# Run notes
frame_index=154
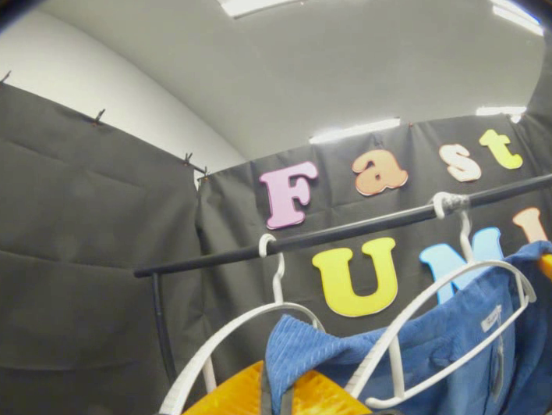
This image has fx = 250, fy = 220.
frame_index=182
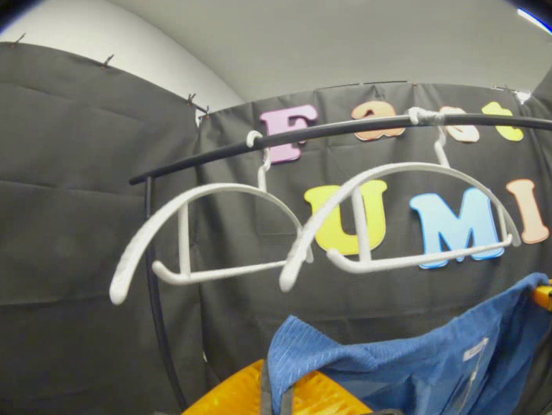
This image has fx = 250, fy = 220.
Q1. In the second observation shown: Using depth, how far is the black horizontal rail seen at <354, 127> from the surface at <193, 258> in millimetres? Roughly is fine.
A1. 877 mm.

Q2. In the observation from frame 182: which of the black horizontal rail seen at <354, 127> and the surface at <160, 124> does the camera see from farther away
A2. The surface at <160, 124>.

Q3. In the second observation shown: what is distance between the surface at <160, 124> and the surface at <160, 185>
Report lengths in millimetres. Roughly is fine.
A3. 363 mm.

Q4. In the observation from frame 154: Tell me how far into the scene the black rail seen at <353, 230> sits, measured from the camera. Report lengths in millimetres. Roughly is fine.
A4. 266 mm.

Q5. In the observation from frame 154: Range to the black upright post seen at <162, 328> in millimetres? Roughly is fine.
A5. 332 mm.

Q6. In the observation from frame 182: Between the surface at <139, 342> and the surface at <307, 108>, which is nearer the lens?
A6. The surface at <139, 342>.

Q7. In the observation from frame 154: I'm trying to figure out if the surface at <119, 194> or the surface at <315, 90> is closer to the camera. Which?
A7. The surface at <119, 194>.

